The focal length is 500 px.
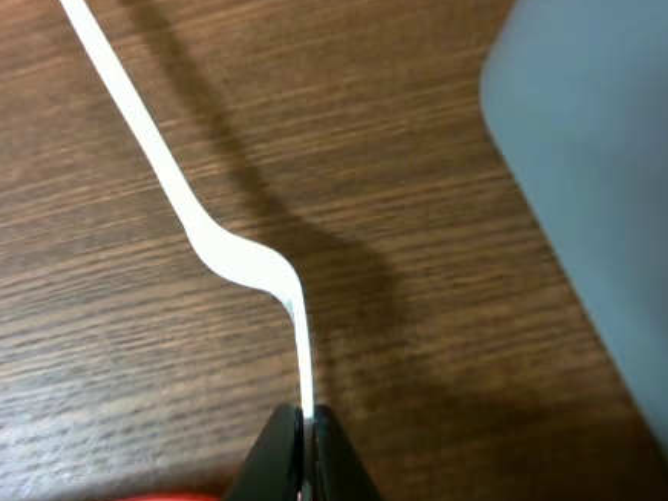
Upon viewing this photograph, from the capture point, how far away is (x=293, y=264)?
0.406ft

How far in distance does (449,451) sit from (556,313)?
0.04 metres

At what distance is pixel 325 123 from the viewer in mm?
132

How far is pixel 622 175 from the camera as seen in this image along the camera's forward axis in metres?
0.09

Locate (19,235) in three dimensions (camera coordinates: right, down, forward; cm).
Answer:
(-8.6, -0.4, 13.0)

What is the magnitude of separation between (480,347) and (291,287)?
46 mm

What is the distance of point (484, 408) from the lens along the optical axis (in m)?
0.11

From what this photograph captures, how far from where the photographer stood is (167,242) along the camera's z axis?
0.13 m

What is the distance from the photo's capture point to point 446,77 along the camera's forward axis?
0.437ft

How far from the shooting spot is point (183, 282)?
0.12 meters

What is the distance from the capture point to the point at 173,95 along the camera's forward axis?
0.452 feet

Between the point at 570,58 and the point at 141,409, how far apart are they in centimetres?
11.8

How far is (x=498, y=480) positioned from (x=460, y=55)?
10.5 centimetres

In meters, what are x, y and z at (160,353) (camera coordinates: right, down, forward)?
(-0.043, 0.025, 0.120)

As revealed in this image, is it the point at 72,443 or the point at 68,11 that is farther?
the point at 68,11

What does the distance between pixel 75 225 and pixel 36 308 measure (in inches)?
0.94

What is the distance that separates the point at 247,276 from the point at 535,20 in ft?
0.27

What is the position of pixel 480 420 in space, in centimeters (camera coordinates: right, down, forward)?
(3.2, 3.8, 11.2)

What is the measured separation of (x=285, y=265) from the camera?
123mm

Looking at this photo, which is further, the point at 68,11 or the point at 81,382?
the point at 68,11

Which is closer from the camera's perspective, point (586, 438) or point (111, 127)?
point (586, 438)
